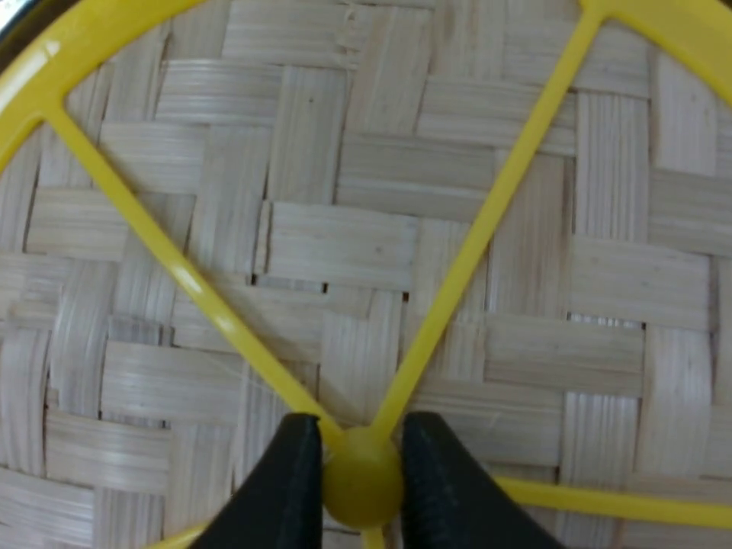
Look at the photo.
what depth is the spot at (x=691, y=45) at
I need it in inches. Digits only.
6.0
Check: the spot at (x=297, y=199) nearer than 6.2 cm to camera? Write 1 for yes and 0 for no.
0
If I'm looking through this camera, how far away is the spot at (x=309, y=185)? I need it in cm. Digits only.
12.0
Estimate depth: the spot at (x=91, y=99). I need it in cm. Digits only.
12.7
